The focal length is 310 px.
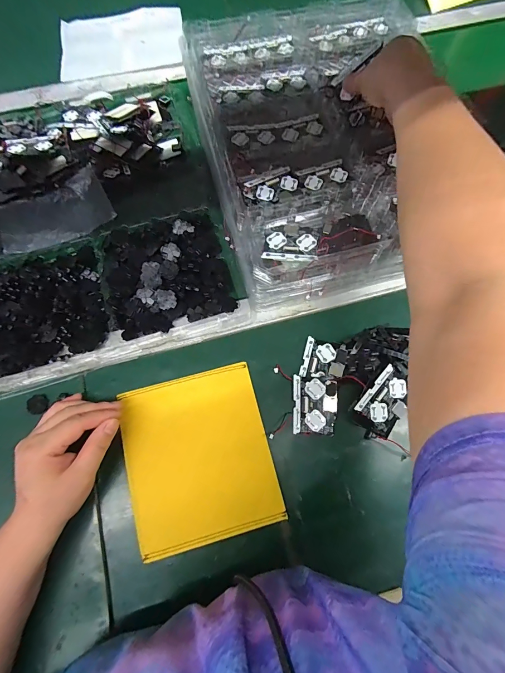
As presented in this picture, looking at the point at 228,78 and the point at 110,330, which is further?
the point at 228,78

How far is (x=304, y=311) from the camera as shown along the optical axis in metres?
0.398

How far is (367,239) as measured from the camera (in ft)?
1.172

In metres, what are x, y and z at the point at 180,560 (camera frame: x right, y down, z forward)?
(-0.073, 0.225, 0.314)

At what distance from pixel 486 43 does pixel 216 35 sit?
2.367ft

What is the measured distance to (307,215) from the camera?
373 mm

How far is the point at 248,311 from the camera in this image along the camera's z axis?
0.388 meters

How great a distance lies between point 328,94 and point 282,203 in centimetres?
17.5

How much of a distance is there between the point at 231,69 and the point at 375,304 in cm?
39.5

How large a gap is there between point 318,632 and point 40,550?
0.823 ft

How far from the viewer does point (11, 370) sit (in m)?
0.346

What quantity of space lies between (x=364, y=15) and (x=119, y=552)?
2.628ft

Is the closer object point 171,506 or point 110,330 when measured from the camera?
point 171,506

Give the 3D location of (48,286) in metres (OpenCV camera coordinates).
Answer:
(-0.239, -0.059, 0.366)

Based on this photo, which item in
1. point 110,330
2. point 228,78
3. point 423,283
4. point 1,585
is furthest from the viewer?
point 228,78

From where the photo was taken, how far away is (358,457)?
1.118 feet

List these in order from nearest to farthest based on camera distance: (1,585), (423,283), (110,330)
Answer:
1. (423,283)
2. (1,585)
3. (110,330)

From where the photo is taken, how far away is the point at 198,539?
12.53 inches

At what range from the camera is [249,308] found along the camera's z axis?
0.387 metres

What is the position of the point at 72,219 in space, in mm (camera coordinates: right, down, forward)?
(-241, -157, 418)

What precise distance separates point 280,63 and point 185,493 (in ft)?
1.918

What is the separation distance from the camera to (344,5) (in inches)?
18.72

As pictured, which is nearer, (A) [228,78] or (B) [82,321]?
(B) [82,321]
